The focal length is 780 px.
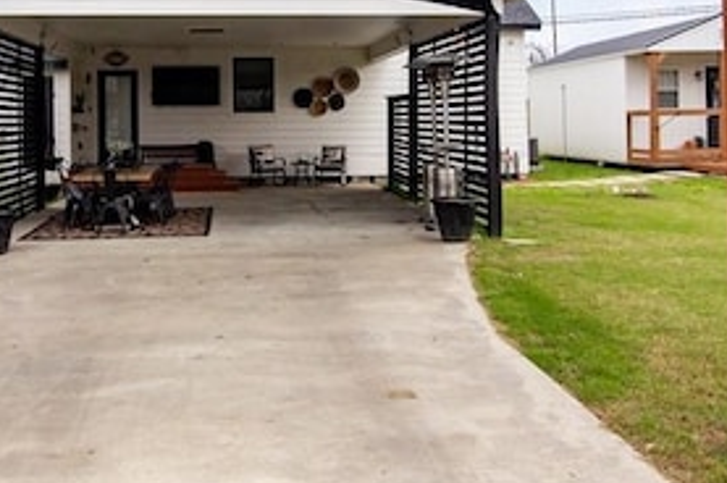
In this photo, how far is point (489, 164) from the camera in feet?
28.7

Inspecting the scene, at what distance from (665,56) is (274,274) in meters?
13.9

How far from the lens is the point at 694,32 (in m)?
17.3

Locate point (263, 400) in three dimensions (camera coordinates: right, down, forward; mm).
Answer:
(-512, 765, 3970)

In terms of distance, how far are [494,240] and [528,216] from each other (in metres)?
2.21

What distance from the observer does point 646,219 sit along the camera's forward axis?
1043cm

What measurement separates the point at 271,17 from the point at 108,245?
328 cm

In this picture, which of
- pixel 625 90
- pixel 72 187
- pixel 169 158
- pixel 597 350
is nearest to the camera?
pixel 597 350

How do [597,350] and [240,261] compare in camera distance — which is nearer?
[597,350]

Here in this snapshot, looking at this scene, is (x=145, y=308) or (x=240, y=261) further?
(x=240, y=261)

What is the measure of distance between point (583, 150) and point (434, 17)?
1172cm

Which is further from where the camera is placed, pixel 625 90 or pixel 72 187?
pixel 625 90

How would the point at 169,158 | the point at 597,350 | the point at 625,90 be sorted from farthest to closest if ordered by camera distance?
the point at 625,90 → the point at 169,158 → the point at 597,350

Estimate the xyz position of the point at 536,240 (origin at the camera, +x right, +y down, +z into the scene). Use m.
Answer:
(1.79, -0.07, 8.78)

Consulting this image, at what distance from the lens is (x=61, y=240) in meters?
8.23

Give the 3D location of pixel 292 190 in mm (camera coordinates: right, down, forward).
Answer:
(-1248, -899, 13307)

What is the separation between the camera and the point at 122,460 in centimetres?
322

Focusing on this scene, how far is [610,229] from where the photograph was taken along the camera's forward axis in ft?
31.3

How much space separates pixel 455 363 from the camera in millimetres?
4648

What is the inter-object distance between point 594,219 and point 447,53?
2777 millimetres

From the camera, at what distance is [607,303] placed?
19.8 feet

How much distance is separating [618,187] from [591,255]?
6.70 m

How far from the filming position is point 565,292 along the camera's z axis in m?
6.37
